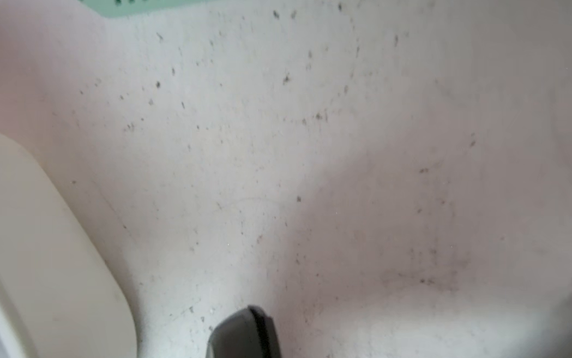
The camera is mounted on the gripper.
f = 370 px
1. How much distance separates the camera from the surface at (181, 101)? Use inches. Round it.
6 in
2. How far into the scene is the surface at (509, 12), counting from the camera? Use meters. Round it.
0.13 m
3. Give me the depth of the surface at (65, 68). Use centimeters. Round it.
17 cm
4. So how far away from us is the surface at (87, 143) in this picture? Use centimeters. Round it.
17 cm
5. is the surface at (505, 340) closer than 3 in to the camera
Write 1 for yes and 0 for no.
0
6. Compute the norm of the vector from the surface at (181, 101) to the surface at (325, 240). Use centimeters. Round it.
8 cm
